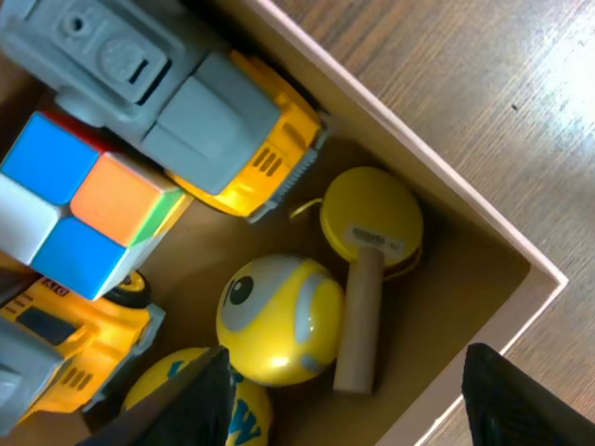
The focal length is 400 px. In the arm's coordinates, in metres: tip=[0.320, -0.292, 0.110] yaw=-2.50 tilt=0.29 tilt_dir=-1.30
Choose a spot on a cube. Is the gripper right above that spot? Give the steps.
Cube: at (13, 218)
Where the gripper would land: (328, 266)
Offset right in the picture ~ -0.114 m
Offset up in the picture ~ 0.026 m
Picture right, in the arm's axes = (cos(yaw), sin(yaw)) = (cos(-2.50), sin(-2.50)) = (-0.801, -0.598)
Picture up, in the arm's axes = (-sin(yaw), cos(yaw)) = (0.598, -0.801)
Move = offset right * picture right + offset up * picture up = -0.114 * (-0.801, -0.598) + 0.026 * (0.598, -0.801) = (0.107, 0.047) m
Goal = tip + move = (0.320, -0.292) + (0.107, 0.047) = (0.427, -0.245) m
Distance to move = sqrt(0.107**2 + 0.047**2) = 0.117 m
Lined up (within 0.02 m)? 0.117 >= 0.02, so no
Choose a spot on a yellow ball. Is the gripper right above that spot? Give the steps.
Yellow ball: at (280, 304)
Where the gripper would land: (328, 266)
Offset right in the picture ~ -0.021 m
Offset up in the picture ~ -0.011 m
Picture right, in the arm's axes = (cos(yaw), sin(yaw)) = (cos(-2.50), sin(-2.50)) = (-0.801, -0.598)
Picture up, in the arm's axes = (-sin(yaw), cos(yaw)) = (0.598, -0.801)
Move = offset right * picture right + offset up * picture up = -0.021 * (-0.801, -0.598) + (-0.011) * (0.598, -0.801) = (0.010, 0.021) m
Goal = tip + move = (0.320, -0.292) + (0.010, 0.021) = (0.330, -0.271) m
Distance to move = sqrt(0.010**2 + 0.021**2) = 0.023 m
Lined up (within 0.02 m)? 0.023 >= 0.02, so no
